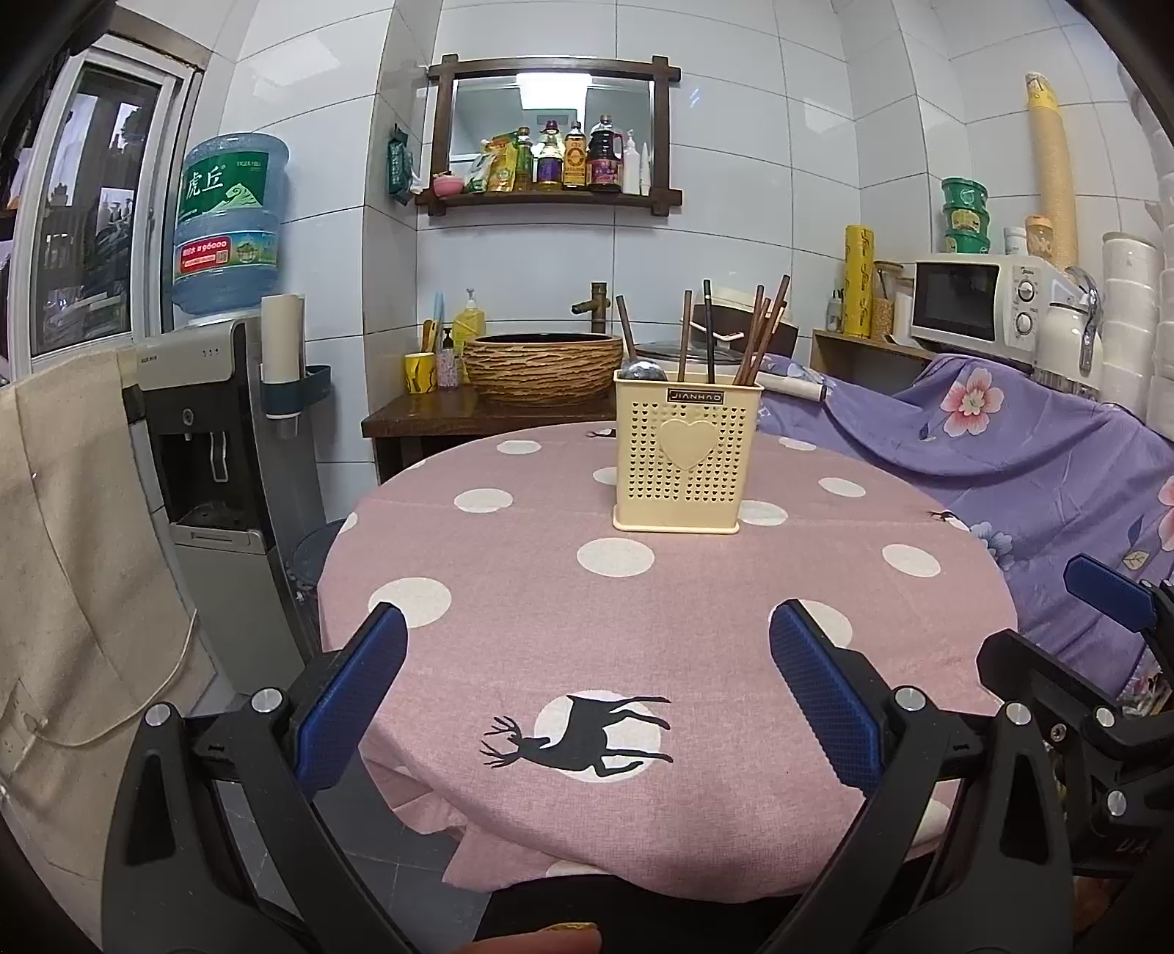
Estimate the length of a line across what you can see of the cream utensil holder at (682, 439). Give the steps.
Physical span ≈ 12.9 cm
Edges: (618, 451), (748, 455)
Span in pixels = √((748 - 618)² + (455 - 451)²) = 130 px
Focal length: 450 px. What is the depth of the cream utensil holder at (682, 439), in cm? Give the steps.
Distance = focal length × physical span / span in pixels = 450 × 12.9 / 130 = 44.7 cm
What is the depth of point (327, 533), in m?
0.924
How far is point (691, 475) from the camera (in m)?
0.436
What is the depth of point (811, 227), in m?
1.220
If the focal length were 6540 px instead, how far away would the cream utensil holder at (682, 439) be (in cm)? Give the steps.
Distance = focal length × physical span / span in pixels = 6540 × 12.9 / 130 = 649.0 cm
